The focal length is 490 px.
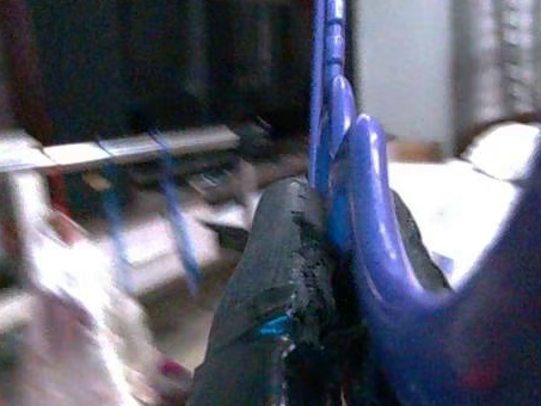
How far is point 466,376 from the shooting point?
0.066m

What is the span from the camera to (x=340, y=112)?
4.02 inches

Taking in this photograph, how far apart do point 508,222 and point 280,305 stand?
0.108ft

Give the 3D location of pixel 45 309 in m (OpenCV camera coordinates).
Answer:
(-0.287, 0.136, 0.645)

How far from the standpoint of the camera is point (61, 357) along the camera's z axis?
626 mm

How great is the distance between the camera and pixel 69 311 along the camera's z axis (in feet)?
2.040

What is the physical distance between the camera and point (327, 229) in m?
0.077

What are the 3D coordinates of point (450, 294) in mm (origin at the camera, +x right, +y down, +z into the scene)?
(26, 13, 71)

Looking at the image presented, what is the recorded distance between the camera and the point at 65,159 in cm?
72.7

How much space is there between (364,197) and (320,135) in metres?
0.038

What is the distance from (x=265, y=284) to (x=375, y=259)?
0.050 feet

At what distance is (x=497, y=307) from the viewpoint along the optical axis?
0.063 metres

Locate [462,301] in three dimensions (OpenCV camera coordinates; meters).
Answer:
(0.027, 0.014, 0.068)

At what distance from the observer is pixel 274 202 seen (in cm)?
8.5

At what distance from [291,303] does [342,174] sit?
2.6cm

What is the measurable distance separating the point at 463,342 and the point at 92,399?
0.623m

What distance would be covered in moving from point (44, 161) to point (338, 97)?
71.4 centimetres

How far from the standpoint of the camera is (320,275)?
0.068 meters
